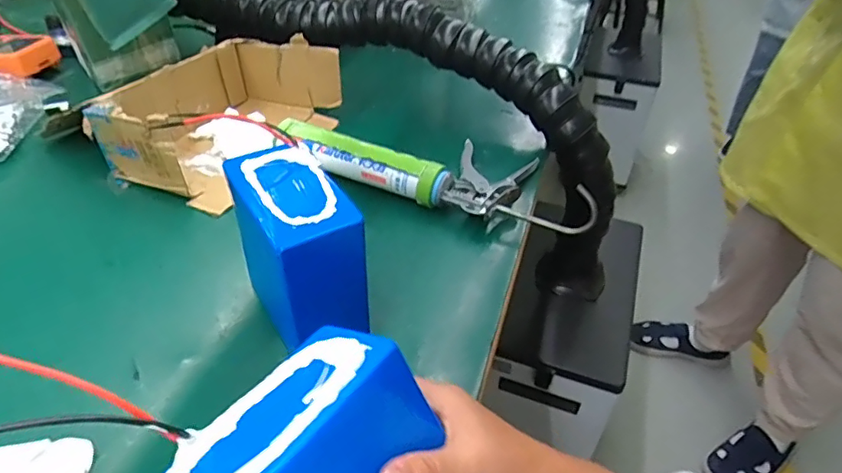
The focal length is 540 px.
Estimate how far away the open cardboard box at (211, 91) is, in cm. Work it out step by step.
Edges: (107, 162), (339, 55)
Physical size ≈ 35.1 cm
Apparent size = √((339 − 107)² + (162 − 55)²) = 255 px
Distance = focal length × physical size / apparent size = 540 × 35.1 / 255 = 74.3 cm
